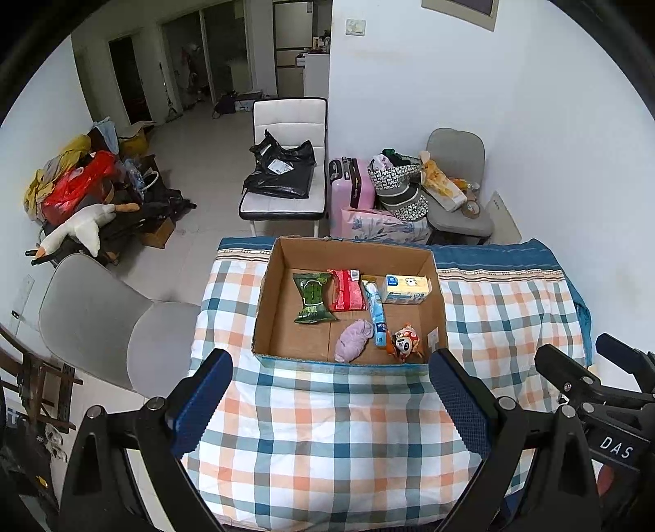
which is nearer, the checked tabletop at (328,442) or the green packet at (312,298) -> The checked tabletop
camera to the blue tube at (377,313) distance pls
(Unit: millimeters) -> Approx. 524 mm
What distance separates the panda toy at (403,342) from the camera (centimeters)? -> Approx. 45.8 cm
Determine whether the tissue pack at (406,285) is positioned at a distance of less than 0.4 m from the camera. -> No
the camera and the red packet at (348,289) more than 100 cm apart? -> No
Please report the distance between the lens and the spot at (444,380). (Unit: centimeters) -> Approx. 9.5 cm
